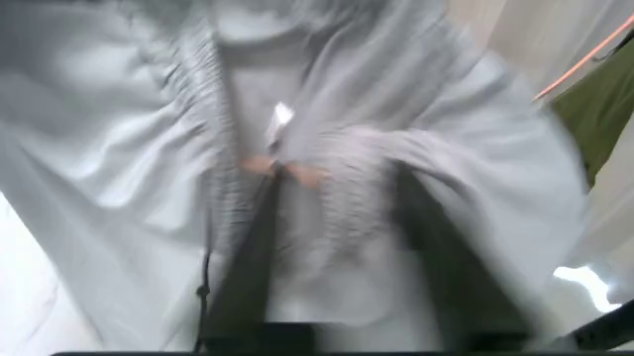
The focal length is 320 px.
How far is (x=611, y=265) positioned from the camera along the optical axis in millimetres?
1131

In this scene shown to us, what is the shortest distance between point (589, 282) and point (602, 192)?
17.72 inches

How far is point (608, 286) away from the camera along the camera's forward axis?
117.7cm

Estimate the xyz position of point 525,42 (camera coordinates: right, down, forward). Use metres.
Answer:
(0.582, -0.378, 0.850)

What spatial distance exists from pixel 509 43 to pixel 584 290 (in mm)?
1022

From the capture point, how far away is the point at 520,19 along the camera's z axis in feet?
2.709

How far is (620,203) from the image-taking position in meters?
0.981

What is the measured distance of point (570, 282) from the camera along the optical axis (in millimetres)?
1230

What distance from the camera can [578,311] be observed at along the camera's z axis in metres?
1.167

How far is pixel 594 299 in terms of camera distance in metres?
1.207

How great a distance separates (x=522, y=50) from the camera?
0.865 metres

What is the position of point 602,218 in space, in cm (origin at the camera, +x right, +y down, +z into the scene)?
(96.8, 13.0, 103.4)

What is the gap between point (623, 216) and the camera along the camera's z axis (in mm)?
1002

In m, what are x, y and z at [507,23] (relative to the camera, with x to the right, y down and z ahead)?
(0.528, -0.426, 0.844)
